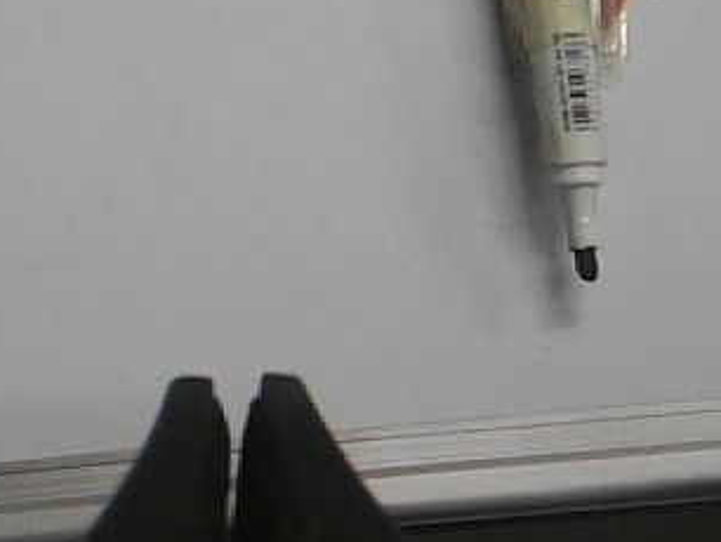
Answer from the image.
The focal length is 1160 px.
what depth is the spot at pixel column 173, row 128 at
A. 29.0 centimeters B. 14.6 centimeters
A
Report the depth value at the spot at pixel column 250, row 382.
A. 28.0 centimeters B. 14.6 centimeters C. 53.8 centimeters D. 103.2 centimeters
A
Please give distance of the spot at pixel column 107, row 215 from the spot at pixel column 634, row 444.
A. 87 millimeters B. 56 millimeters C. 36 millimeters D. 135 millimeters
D
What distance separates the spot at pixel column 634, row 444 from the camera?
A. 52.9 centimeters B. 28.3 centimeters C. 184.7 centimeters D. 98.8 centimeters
B
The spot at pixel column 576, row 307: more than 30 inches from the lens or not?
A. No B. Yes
A
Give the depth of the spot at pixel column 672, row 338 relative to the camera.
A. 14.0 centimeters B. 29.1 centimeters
B
